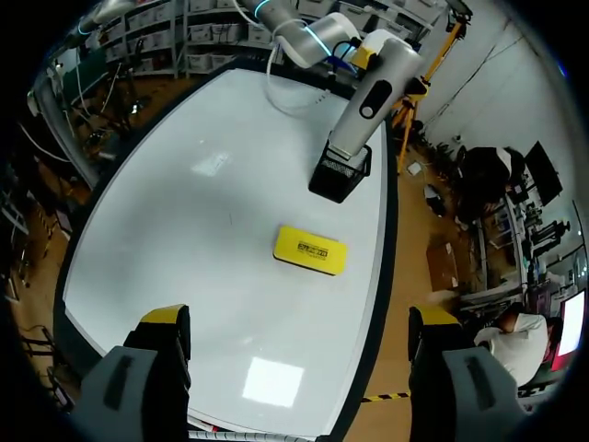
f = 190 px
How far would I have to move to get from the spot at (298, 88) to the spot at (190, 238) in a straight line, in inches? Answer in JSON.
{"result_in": 21.4}
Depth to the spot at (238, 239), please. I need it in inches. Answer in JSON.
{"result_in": 11.5}
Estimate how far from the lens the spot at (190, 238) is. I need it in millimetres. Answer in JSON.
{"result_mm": 274}
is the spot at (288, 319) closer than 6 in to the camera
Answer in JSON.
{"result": false}
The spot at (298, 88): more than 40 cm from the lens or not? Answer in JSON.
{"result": true}
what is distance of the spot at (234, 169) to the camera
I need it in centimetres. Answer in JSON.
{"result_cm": 34.0}
